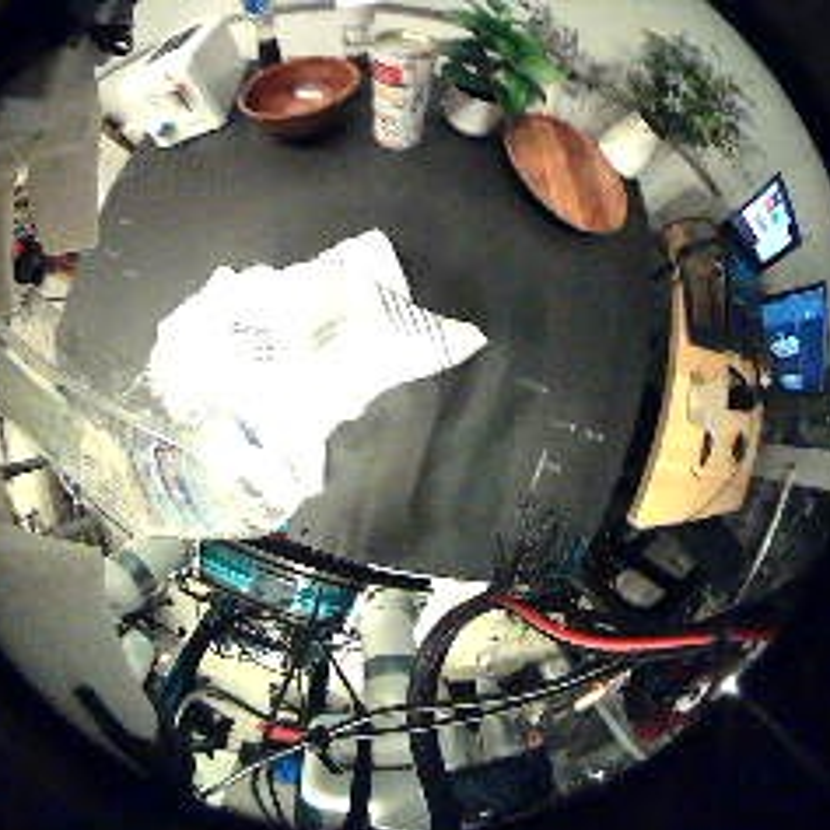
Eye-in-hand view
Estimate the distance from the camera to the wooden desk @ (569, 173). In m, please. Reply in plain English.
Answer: The picture puts the wooden desk @ (569, 173) at a depth of 0.322m.
